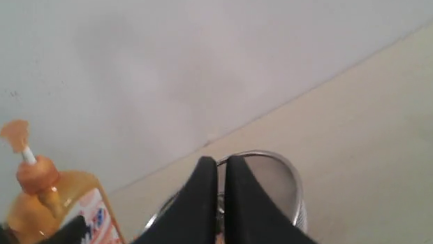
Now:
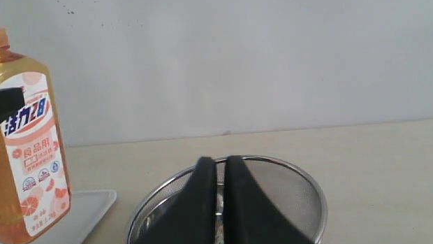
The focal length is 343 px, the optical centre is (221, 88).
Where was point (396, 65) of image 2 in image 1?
[331, 20]
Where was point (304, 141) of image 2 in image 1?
[280, 122]
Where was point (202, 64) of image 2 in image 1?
[158, 89]
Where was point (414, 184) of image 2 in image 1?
[383, 123]
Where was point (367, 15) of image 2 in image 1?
out of view
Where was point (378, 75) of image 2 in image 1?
[319, 35]
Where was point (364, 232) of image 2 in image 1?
[351, 187]
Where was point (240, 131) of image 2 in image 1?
[220, 136]
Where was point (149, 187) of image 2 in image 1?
hidden
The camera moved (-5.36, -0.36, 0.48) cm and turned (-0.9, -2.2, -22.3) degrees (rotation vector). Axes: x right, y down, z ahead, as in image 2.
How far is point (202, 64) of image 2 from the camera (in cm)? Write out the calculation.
Same point in image 1: (158, 89)
Lens distortion: small
Corrected for the turn = (158, 89) rotated by (0.9, 2.2, 22.3) degrees = (176, 62)
Shift in x = 176 - 202 = -26 px
Pixels from centre = 176 - 221 = -45 px
Depth = (focal length × move right - pixels from centre × move ahead) / shift = (343 × (-5.36) - (-45) × 0.48) / (-26) = (-1838.48 - (-21.6)) / (-26) = -1816.88 / (-26) = 69.9 cm
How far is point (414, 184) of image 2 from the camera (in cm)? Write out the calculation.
Same point in image 1: (383, 123)
Lens distortion: small
Corrected for the turn = (383, 123) rotated by (0.9, 2.2, 22.3) degrees = (374, 181)
Shift in x = 374 - 414 = -40 px
Pixels from centre = 374 - 221 = 153 px
Depth = (focal length × move right - pixels from centre × move ahead) / shift = (343 × (-5.36) - 153 × 0.48) / (-40) = (-1838.48 - 73.44) / (-40) = -1911.92 / (-40) = 47.8 cm
